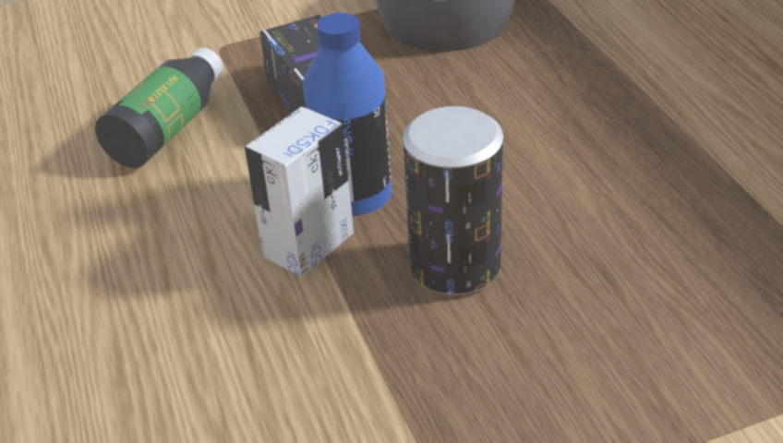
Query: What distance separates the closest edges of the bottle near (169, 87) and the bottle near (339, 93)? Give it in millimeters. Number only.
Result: 136
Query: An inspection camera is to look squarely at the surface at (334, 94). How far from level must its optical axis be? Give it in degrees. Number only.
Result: 29
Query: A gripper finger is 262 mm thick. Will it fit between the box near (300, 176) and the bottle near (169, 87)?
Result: no
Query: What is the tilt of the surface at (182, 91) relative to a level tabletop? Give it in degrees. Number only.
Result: 53
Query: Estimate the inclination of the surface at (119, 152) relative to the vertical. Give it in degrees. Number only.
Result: 0
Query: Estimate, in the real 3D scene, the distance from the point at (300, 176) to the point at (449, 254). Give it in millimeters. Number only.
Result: 115
